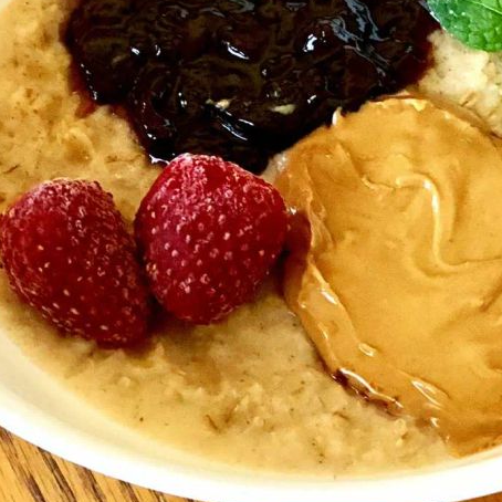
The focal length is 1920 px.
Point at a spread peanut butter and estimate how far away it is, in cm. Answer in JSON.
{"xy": [480, 263], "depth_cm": 27.6}
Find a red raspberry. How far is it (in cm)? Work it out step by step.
Position in the image: (209, 236)
Endpoints: (194, 322), (222, 158)
Size in pixels = √((222 − 194)² + (322 − 158)²) = 166 px
True size ≈ 2.3 cm
Distance from the camera = focal length × true size ÷ size in pixels = 1920 × 2.3 ÷ 166 = 26.6 cm
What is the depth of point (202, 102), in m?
0.295
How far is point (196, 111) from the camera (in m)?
0.295
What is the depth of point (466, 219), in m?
0.280
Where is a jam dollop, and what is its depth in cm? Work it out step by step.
Position in the image: (241, 20)
Endpoints: (69, 20), (430, 20)
Size in pixels = 430 − 69 = 361 px
True size ≈ 5.7 cm
Distance from the camera = focal length × true size ÷ size in pixels = 1920 × 5.7 ÷ 361 = 30.3 cm
